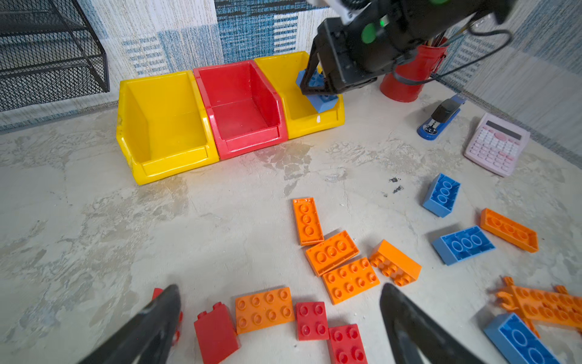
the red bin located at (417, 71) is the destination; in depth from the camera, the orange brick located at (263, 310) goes farther
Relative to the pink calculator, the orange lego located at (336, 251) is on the left in the image.
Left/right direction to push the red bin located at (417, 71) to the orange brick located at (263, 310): left.
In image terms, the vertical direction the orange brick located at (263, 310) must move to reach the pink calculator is up.
